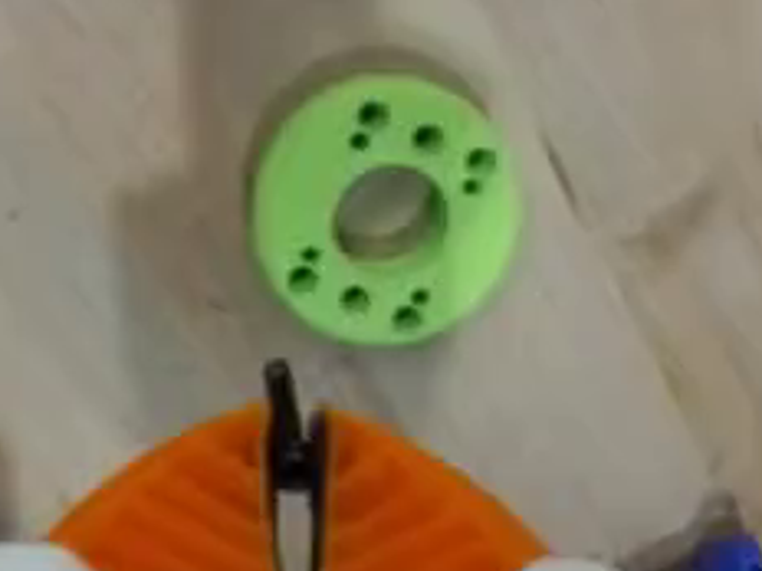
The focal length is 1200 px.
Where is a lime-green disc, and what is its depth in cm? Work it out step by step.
Pixel: (385, 136)
Endpoints: (251, 208), (520, 208)
Span in pixels = 520 − 251 = 269 px
True span ≈ 8.8 cm
Distance = focal length × true span ÷ span in pixels = 1200 × 8.8 ÷ 269 = 39.3 cm
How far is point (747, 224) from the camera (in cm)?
42.3
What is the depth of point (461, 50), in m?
0.391
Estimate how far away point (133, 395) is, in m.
0.425
